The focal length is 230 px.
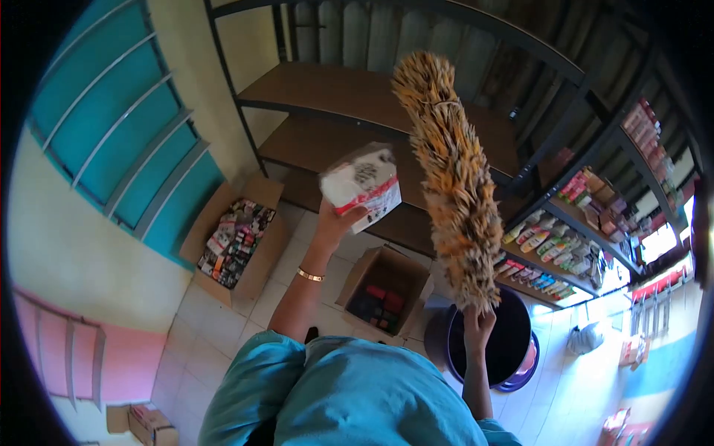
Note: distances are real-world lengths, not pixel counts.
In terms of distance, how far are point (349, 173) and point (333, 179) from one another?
24 mm

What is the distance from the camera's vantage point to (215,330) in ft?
3.62

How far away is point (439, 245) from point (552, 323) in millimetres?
1801

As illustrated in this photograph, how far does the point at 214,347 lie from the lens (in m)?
1.04

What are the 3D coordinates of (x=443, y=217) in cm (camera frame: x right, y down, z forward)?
(11.6, -1.8, 30.0)

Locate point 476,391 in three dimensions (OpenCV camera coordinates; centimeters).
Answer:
(21.8, 29.6, 30.3)

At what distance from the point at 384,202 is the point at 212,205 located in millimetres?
1261

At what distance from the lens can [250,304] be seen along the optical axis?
47.28 inches

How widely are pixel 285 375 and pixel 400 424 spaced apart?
6.20 inches

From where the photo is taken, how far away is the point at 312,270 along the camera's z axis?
0.37 metres

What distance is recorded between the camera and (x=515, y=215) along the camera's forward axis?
0.77m

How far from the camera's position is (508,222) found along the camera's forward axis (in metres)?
0.82

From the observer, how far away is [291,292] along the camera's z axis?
0.36m

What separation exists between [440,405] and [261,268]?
3.914 feet

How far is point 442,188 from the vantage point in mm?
299

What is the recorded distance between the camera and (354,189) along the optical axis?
0.34m

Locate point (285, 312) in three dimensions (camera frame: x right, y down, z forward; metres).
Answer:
(-0.123, 0.137, 0.353)
